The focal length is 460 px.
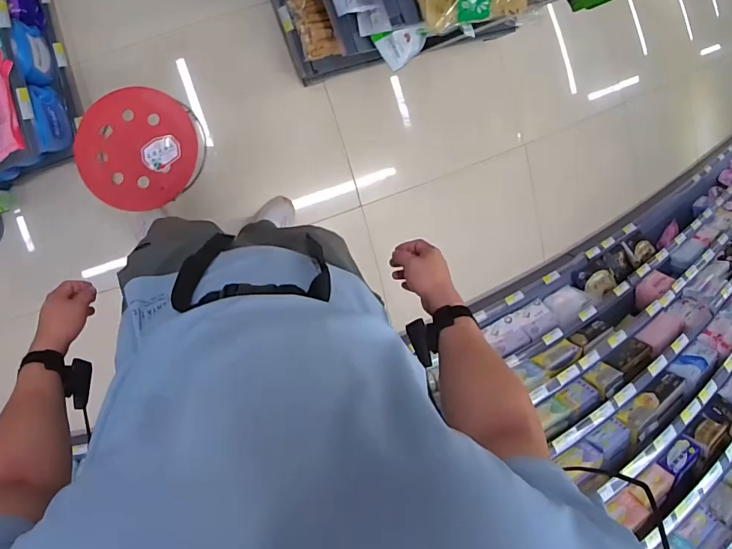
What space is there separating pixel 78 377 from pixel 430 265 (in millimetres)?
536

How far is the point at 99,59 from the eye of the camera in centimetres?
134.3

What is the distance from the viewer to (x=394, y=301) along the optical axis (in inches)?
70.62

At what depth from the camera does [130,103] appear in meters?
0.937

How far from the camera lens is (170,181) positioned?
3.416ft

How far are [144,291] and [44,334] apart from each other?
167 millimetres

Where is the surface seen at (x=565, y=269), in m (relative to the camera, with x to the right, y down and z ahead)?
(0.899, 0.012, 1.919)

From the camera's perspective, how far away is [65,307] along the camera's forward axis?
1.816ft

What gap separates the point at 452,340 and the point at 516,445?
7.31 inches

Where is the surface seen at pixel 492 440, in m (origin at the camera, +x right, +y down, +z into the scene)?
(0.145, 0.179, 0.464)

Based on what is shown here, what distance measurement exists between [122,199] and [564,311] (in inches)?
64.42

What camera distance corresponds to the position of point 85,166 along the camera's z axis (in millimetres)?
925

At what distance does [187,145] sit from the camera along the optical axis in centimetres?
103.1

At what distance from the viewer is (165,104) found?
0.982 meters

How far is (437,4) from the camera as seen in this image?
728mm

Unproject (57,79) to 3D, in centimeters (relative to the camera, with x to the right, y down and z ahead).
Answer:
(-88.7, -56.5, 103.6)
